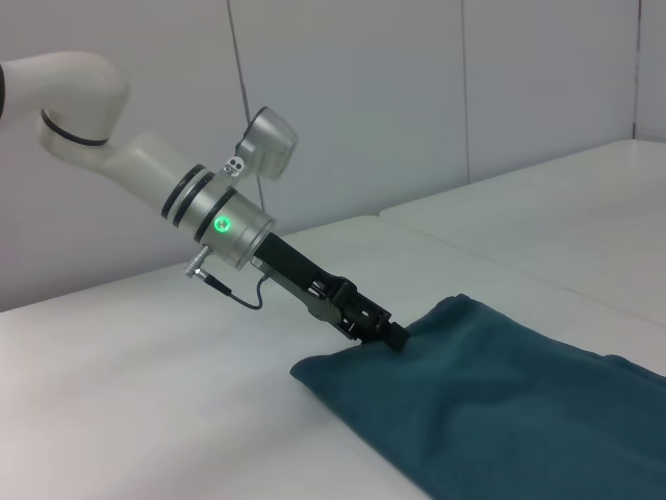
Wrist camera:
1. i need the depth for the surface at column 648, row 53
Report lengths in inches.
45.9 in or so.
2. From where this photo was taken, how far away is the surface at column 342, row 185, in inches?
40.0 in or so.
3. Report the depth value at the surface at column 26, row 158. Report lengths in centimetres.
It's about 80.7 cm away.
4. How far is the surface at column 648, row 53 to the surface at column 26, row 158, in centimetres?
Somewhere around 105.5 cm.
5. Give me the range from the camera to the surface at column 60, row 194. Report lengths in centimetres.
I'd say 83.7 cm.
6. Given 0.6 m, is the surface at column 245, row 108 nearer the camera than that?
No.
